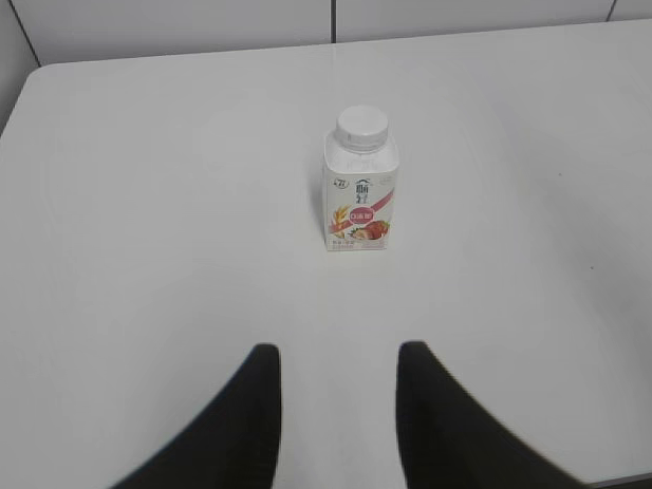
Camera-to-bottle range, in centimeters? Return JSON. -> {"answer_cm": 38.7}
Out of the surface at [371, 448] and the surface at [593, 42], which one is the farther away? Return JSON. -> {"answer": "surface at [593, 42]"}
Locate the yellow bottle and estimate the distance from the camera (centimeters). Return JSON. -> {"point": null, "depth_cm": null}
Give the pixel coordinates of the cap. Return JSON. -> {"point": [362, 124]}
